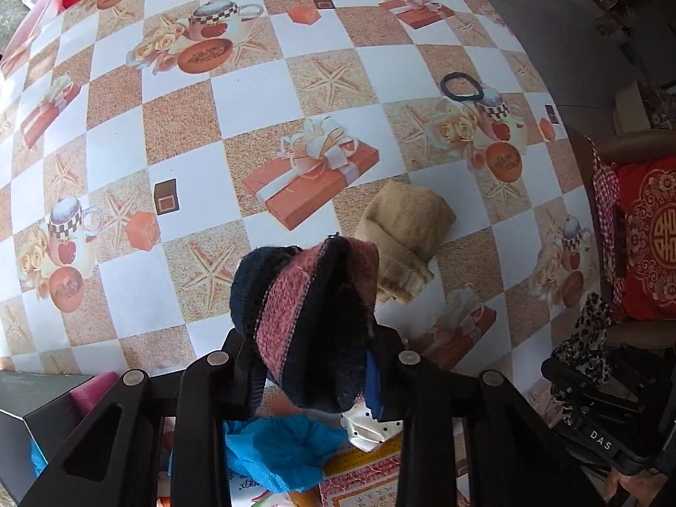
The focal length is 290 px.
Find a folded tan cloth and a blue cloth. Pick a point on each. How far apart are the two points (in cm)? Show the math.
Folded tan cloth: pixel (403, 232), depth ≈ 15.7 cm
Blue cloth: pixel (282, 449), depth ≈ 13.9 cm
Offset in the image plane ≈ 15.2 cm
Depth offset = 15.7 - 13.9 = 1.8 cm
Distance = √(offset in the image plane² + depth offset²) = √(15.2² + 1.8²) = 15.3 cm
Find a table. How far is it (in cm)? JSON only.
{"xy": [179, 124], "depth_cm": 20.2}
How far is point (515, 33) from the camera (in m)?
0.25
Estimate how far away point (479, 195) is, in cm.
21.8
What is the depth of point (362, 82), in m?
0.22
